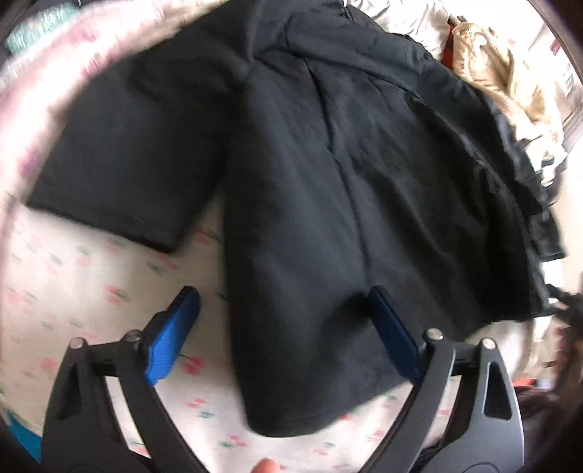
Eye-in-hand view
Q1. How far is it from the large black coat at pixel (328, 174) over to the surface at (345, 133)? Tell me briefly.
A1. Estimated: 6.6 cm.

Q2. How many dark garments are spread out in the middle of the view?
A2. Just one

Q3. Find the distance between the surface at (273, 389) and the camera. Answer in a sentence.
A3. It's 7.2 cm away.

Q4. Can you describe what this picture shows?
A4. A black long-sleeved garment lies spread on a light floral-patterned fabric, with two dark gripper claws in front of it.

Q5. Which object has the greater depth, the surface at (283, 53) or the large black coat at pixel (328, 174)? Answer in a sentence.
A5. The surface at (283, 53) is farther.

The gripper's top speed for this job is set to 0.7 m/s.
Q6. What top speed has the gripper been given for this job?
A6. Its top speed is set to 0.7 m/s.

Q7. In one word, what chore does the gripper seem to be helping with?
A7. Folding

